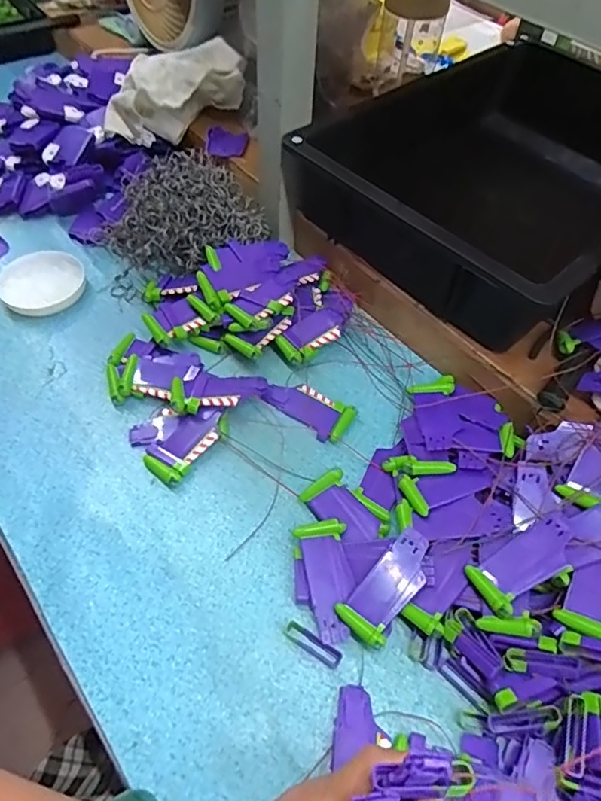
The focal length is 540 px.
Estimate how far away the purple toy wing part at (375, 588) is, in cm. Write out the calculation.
Edges: (428, 543), (349, 629)
True size ≈ 9.0 cm
Size in the image = sqrt((428 - 349)^2 + (629 - 543)^2) = 117 px
Depth = focal length * true size / size in the image = 540 * 9.0 / 117 = 41.5 cm
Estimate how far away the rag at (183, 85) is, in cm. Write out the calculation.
Edges: (105, 112), (245, 80)
True size ≈ 18.3 cm
Size in the image = sqrt((245 - 105)^2 + (112 - 80)^2) = 144 px
Depth = focal length * true size / size in the image = 540 * 18.3 / 144 = 68.6 cm
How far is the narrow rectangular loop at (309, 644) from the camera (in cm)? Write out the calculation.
Edges: (285, 626), (339, 663)
True size ≈ 4.8 cm
Size in the image = sqrt((339 - 285)^2 + (663 - 626)^2) = 65 px
Depth = focal length * true size / size in the image = 540 * 4.8 / 65 = 39.9 cm
